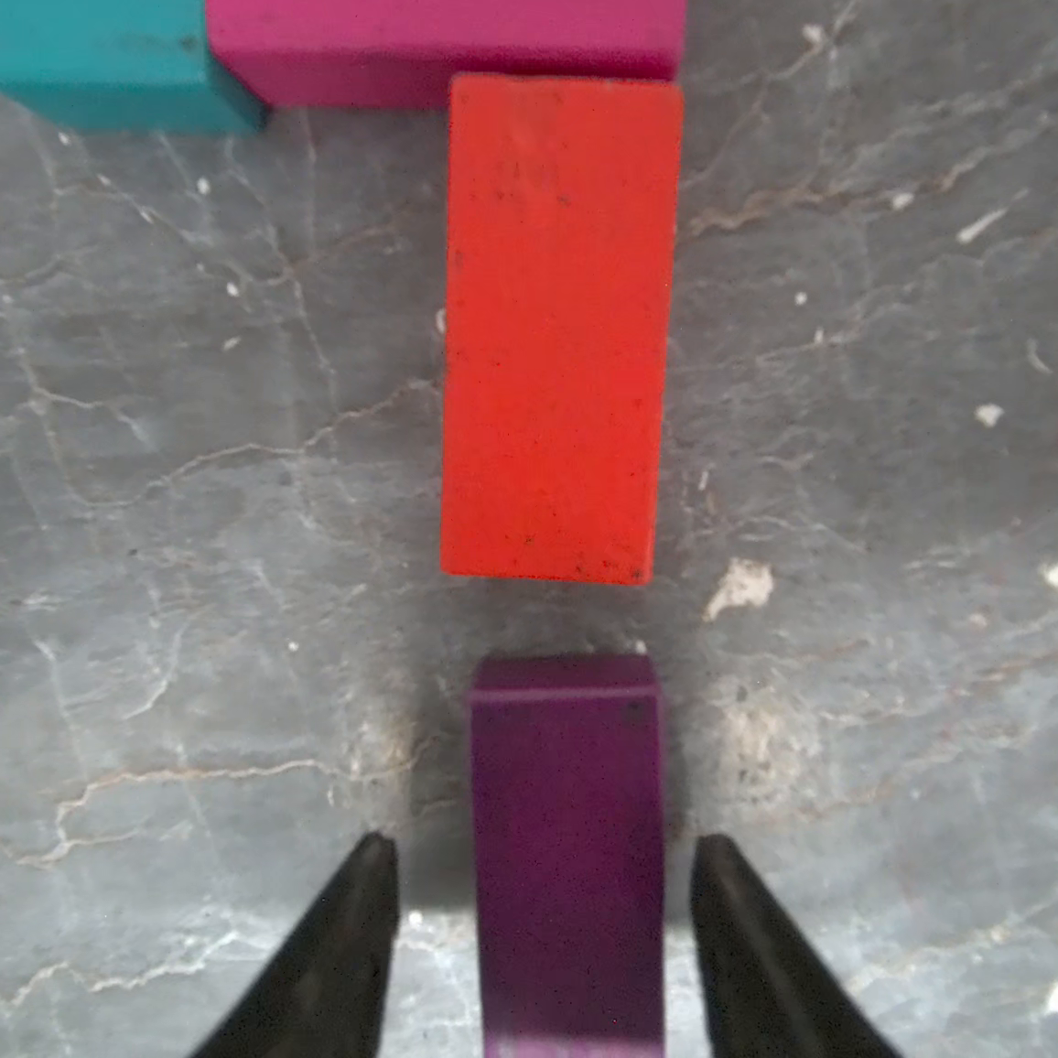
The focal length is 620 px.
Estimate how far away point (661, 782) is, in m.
0.09
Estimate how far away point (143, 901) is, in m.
0.11
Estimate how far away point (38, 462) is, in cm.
10.0
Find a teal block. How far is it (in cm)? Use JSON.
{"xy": [105, 46], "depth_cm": 7.8}
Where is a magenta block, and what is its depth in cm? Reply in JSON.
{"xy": [441, 26], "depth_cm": 7.6}
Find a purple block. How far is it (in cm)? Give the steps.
Position in the image: (564, 816)
Edge pixels: (474, 858), (664, 856)
Size in the image = sqrt((664 - 474)^2 + (858 - 856)^2) = 190 px
True size ≈ 2.7 cm
Distance from the camera = focal length * true size / size in the image = 620 * 2.7 / 190 = 8.8 cm
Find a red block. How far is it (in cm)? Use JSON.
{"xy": [553, 331], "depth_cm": 8.0}
